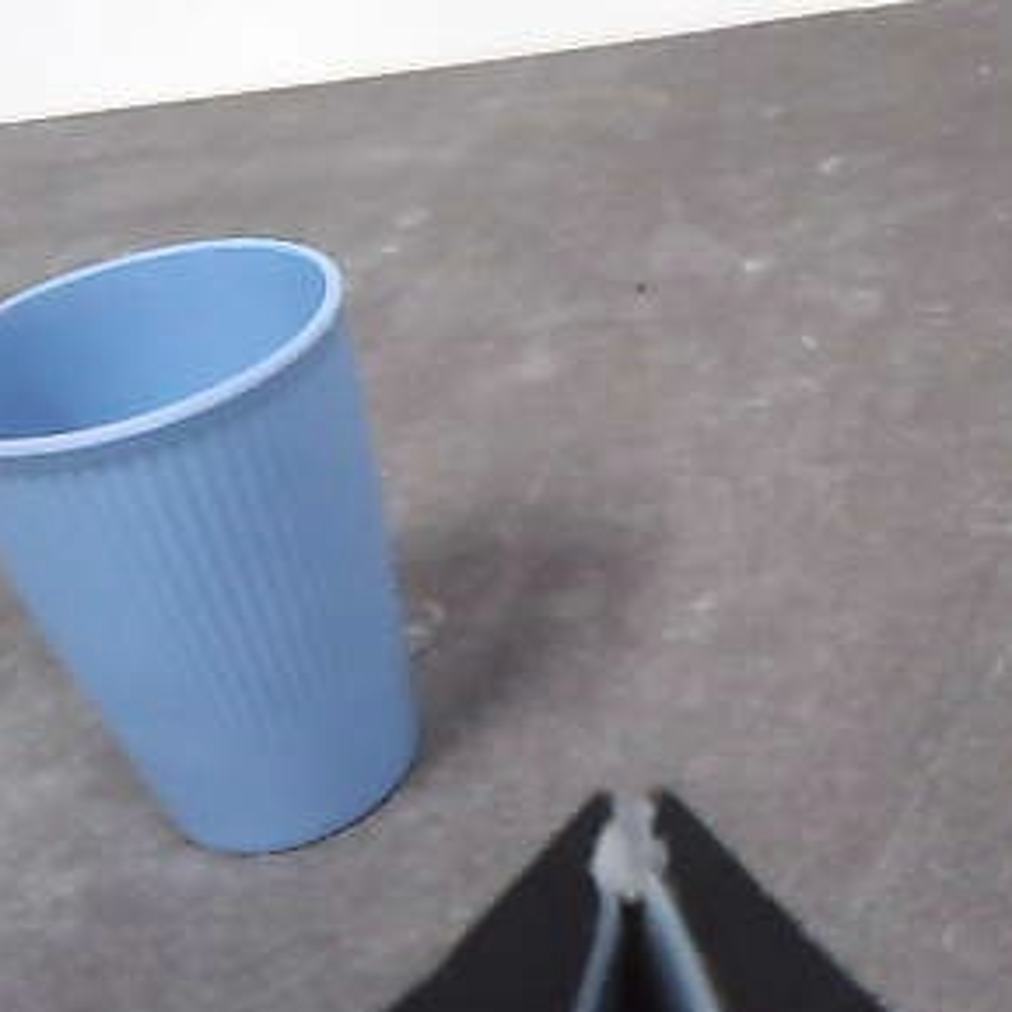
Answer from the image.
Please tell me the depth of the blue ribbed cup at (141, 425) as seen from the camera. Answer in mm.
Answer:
Depth: 259 mm.
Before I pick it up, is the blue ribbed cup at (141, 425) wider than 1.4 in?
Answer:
yes
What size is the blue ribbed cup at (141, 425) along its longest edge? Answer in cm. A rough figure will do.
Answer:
around 12 cm
